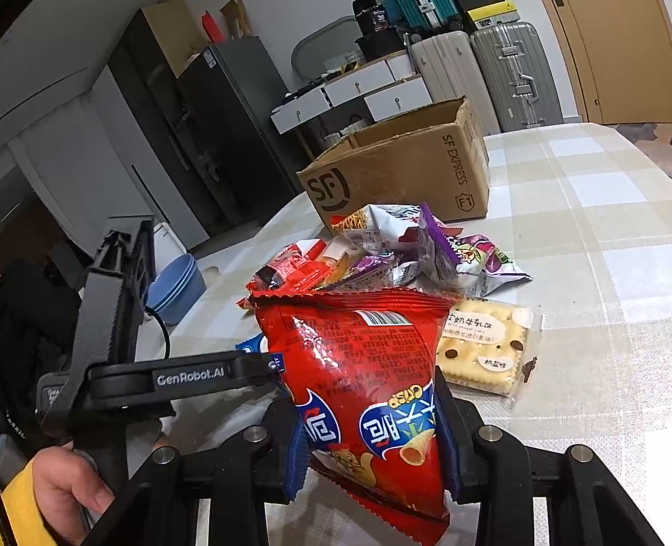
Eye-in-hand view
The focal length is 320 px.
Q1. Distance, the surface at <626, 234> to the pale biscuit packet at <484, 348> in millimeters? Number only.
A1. 171

